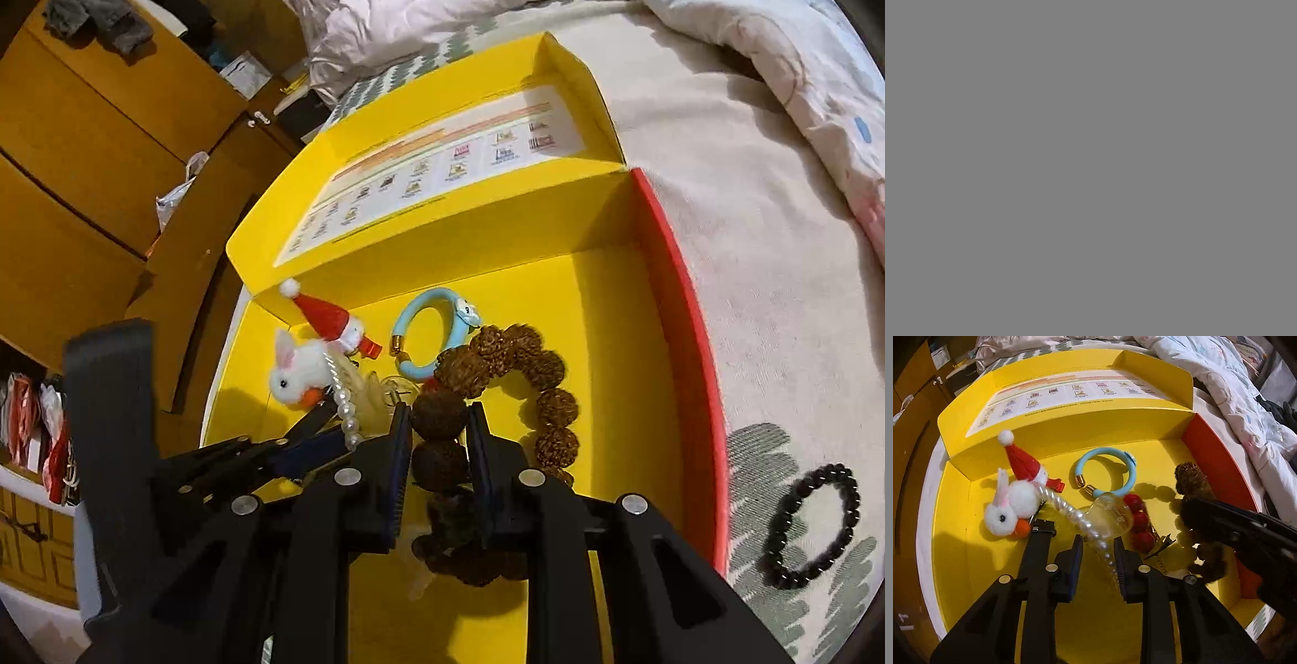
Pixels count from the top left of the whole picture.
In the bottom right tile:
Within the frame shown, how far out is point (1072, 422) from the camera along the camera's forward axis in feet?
0.477

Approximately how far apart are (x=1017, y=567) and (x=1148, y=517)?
13.8 centimetres

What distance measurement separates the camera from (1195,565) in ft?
0.403

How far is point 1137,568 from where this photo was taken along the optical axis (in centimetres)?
7.6

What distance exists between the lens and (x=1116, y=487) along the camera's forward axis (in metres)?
0.160

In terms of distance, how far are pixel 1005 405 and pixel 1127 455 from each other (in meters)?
0.186

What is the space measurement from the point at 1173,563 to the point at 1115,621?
0.075m

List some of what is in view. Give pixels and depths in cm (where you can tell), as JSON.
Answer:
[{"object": "red bead clip", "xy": [1141, 523], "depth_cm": 12.7}, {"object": "open yellow box", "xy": [956, 538]}, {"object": "black hair clip", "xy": [1037, 553], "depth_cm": 10.9}, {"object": "light blue bangle", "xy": [1107, 472]}, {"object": "plush bunny clip", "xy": [1012, 510], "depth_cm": 11.5}, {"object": "brown bracelet", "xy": [1188, 477]}]

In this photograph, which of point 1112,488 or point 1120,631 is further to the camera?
point 1112,488

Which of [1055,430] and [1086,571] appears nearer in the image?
[1086,571]

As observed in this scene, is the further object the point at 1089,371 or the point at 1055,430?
the point at 1089,371

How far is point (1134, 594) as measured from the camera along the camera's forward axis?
6.3 centimetres

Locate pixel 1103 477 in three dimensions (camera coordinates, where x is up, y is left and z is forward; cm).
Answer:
(2.4, -0.8, 16.6)

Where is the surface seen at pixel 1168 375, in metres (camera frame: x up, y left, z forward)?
(0.192, -0.111, 0.162)

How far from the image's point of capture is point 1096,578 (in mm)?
125

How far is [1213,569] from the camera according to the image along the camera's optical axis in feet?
0.272

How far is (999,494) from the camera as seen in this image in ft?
0.350

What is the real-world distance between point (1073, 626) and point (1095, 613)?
25 millimetres
